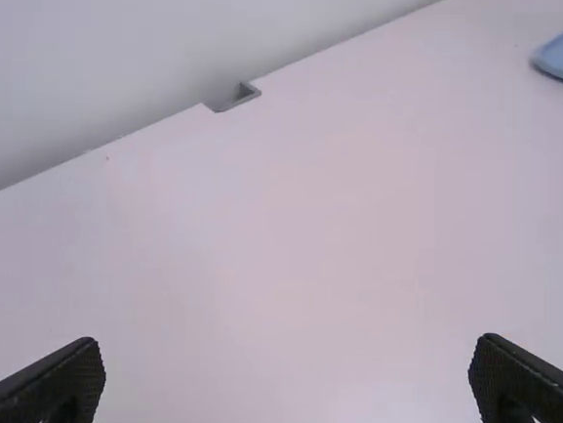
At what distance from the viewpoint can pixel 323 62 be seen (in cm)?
51.0

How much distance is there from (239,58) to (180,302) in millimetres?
322

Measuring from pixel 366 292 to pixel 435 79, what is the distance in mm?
336

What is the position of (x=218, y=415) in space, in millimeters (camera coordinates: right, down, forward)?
(-38, 122, 225)

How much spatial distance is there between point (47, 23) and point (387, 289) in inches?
13.73

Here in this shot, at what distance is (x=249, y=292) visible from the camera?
281 mm

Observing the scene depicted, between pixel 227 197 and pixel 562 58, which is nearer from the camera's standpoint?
pixel 227 197

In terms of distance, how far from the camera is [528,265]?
0.30 metres

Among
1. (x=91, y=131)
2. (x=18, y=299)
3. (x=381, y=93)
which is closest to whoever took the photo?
(x=18, y=299)

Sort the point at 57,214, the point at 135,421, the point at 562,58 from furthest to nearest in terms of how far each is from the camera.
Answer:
1. the point at 562,58
2. the point at 57,214
3. the point at 135,421

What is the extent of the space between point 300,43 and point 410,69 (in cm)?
15.3

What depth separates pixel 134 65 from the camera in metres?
0.39

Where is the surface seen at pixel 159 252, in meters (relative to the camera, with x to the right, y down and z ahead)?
(-0.096, 0.033, 0.302)

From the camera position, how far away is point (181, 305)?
0.27 metres

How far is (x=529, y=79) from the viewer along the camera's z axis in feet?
1.62

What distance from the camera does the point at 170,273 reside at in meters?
0.29

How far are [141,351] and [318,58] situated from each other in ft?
1.40

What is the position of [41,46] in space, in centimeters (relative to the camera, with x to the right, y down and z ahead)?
(-20.2, -13.9, 32.3)

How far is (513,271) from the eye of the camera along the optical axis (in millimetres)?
299

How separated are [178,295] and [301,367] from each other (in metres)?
0.10

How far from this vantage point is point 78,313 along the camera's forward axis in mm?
266

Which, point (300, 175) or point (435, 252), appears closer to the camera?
point (435, 252)
